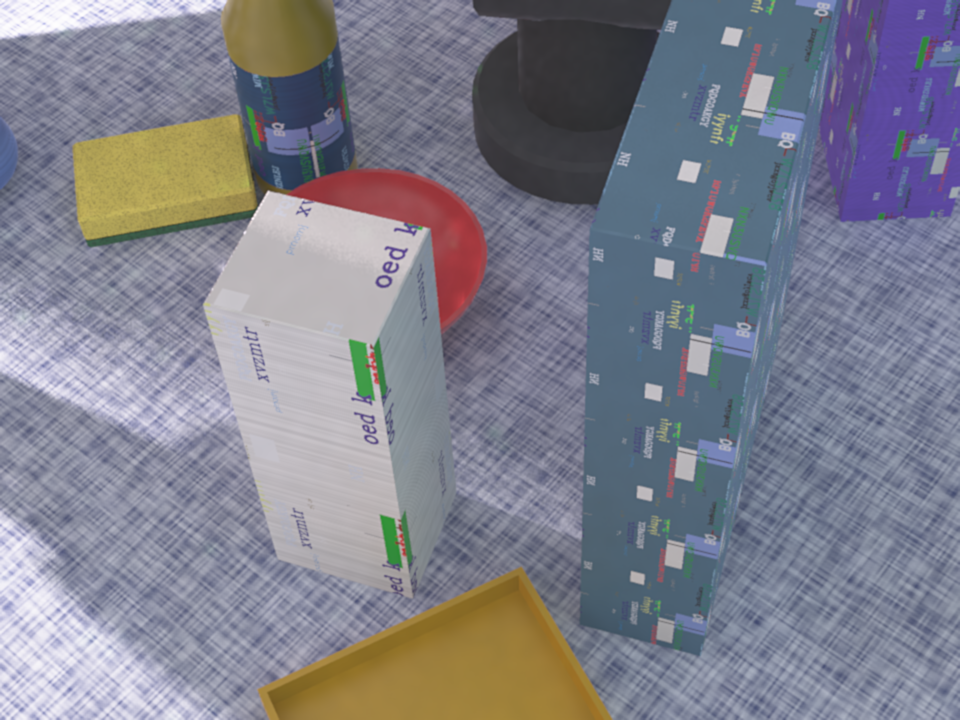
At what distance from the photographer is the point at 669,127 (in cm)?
53.7

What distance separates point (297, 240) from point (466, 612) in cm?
21.9

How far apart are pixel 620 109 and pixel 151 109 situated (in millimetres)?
304

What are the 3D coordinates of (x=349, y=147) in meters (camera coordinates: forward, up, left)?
(0.903, 0.126, 0.077)

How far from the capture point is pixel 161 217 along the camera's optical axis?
2.927 ft

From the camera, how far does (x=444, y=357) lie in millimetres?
841

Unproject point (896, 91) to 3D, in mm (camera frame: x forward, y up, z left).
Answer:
(807, 142, -221)

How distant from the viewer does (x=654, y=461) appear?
1.993 ft

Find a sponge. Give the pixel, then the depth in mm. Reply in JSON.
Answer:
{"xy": [163, 180], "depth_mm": 897}

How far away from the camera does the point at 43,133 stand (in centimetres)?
96.1

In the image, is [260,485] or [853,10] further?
[853,10]

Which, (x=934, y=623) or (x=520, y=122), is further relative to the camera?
(x=520, y=122)

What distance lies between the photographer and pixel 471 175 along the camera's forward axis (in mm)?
924

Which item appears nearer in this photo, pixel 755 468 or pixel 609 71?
pixel 755 468

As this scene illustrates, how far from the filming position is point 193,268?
888mm

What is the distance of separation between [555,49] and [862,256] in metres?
0.212

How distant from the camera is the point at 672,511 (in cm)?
63.2

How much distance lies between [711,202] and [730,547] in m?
0.292
